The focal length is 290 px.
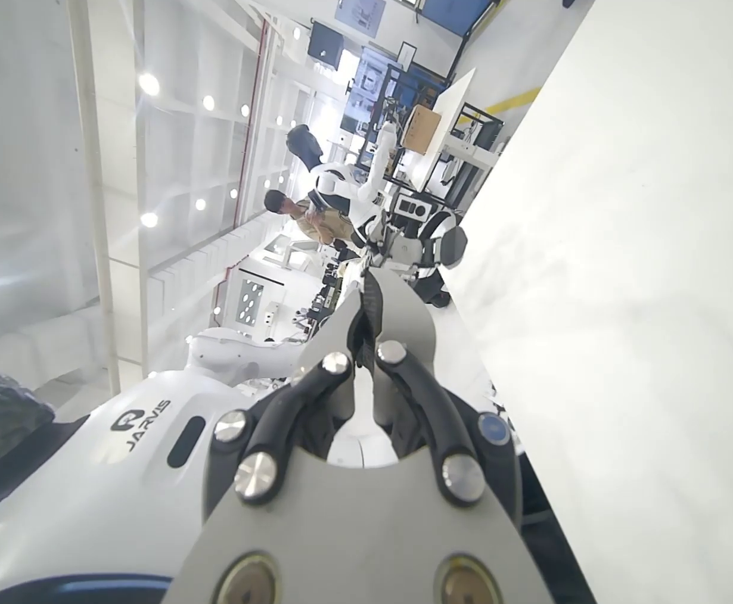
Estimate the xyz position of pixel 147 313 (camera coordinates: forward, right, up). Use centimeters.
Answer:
(381.9, -305.7, -15.3)

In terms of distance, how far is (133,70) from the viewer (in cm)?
222.0

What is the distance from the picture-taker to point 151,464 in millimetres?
316

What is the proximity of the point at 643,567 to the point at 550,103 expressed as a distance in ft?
2.04

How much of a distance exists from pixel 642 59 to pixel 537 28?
256.4cm

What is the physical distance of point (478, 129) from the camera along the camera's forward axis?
6.872ft

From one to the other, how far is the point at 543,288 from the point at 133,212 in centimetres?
384.1

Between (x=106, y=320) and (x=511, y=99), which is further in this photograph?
(x=106, y=320)

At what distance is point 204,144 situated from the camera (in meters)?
3.80

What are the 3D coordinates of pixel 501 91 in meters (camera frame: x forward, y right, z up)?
(2.201, 1.161, 1.795)

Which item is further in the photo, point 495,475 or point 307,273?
point 307,273

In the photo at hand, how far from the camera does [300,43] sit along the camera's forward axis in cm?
412.4

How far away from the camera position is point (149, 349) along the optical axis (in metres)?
4.11

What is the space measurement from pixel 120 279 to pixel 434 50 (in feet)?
16.92

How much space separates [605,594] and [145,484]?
0.43 metres

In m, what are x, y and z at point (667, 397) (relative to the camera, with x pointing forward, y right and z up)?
(0.196, 0.223, -0.070)

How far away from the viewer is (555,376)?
28.8 centimetres

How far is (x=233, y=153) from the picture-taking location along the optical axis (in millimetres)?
4431

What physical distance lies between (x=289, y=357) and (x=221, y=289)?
215.66 inches

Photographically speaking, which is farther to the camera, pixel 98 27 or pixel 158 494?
pixel 98 27

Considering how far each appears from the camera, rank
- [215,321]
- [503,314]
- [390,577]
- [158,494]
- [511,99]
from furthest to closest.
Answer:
[215,321]
[511,99]
[503,314]
[158,494]
[390,577]

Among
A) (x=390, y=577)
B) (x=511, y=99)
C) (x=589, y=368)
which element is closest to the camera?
(x=390, y=577)

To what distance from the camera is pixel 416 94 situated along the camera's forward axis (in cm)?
319.7
